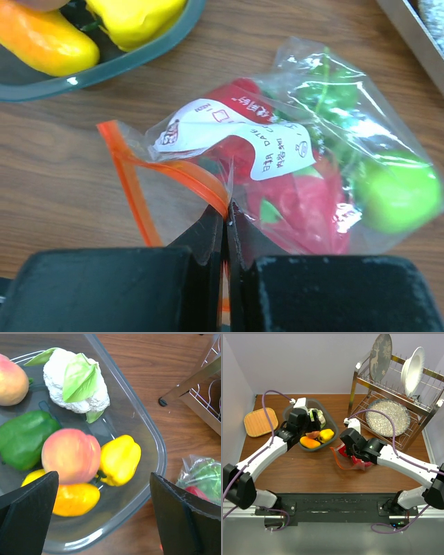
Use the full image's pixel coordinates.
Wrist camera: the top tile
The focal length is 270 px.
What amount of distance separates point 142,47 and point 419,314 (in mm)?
252

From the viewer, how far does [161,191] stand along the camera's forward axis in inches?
12.41

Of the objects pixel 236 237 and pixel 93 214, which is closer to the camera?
pixel 236 237

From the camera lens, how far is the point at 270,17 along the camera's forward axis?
30.1 cm

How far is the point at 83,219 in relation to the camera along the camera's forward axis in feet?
1.043

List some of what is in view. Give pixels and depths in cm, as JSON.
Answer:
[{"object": "red pepper", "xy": [305, 207], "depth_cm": 22.2}, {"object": "green apple", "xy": [395, 193], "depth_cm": 25.7}, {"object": "zip-top bag", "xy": [305, 159], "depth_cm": 22.3}]

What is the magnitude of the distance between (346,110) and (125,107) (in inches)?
9.35

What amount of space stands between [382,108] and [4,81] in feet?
1.185

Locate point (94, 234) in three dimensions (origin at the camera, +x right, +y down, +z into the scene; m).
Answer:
(-0.156, 0.076, 0.319)

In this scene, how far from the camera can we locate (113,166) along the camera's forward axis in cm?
31.4

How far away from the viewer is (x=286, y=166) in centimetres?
21.1

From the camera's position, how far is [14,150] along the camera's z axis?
312 mm

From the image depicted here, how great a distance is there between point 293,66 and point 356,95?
0.072 metres

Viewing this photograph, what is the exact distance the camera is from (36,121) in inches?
12.19

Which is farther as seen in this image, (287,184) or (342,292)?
(287,184)

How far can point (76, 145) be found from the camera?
312 mm

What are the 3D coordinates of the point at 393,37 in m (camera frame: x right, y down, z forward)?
(0.186, -0.150, 0.302)

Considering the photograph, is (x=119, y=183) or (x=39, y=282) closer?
(x=39, y=282)
